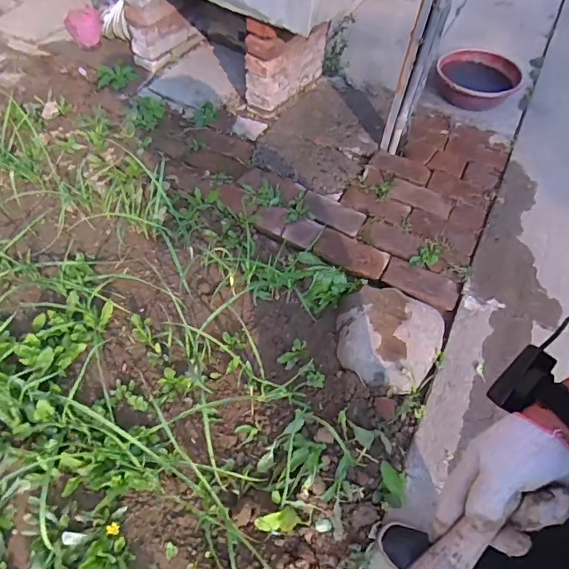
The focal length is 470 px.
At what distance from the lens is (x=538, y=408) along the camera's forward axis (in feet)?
1.39

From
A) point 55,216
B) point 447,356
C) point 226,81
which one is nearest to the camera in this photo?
point 447,356

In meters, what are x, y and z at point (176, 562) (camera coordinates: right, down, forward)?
(-0.242, 0.620, 1.050)

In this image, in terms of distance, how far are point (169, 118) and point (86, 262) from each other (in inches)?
29.23

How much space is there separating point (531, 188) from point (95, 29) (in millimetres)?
1967

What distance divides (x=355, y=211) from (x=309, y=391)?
0.66 metres

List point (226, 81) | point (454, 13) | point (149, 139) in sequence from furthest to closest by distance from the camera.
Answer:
point (454, 13), point (226, 81), point (149, 139)

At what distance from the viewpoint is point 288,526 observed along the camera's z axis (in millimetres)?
1067

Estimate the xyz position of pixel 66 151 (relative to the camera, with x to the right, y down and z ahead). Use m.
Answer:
(-0.803, -0.491, 1.735)

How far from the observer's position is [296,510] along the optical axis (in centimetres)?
109.2

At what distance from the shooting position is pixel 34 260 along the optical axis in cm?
155.2

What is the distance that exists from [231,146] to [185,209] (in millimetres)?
361

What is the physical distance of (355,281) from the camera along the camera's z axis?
1486 mm

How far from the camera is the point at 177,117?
1918 mm

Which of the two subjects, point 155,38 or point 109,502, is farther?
point 155,38

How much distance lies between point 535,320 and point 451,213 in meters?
0.46

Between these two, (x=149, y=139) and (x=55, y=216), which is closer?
(x=55, y=216)

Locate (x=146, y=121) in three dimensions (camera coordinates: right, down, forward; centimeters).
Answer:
(-55.1, -65.0, 188.2)

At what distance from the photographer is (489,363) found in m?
1.30

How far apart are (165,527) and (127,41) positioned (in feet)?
6.52

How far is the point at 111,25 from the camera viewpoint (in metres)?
2.12

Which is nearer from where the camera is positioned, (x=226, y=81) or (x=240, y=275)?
(x=240, y=275)

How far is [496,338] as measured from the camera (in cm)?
135.6
